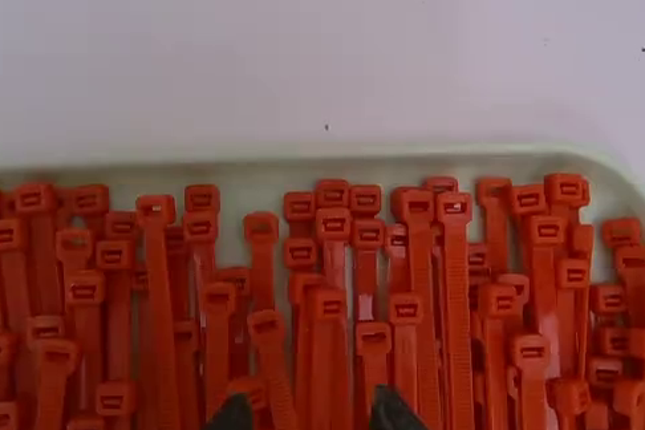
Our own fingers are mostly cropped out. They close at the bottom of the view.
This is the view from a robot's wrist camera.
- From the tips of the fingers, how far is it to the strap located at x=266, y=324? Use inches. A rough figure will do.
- 2 inches
